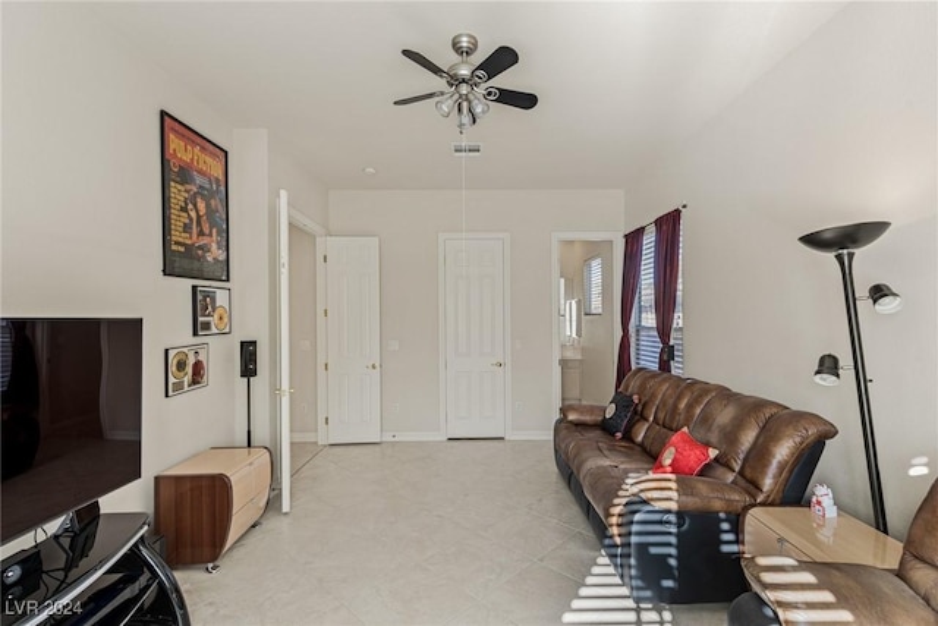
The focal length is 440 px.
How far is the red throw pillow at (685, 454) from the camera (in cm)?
253.0
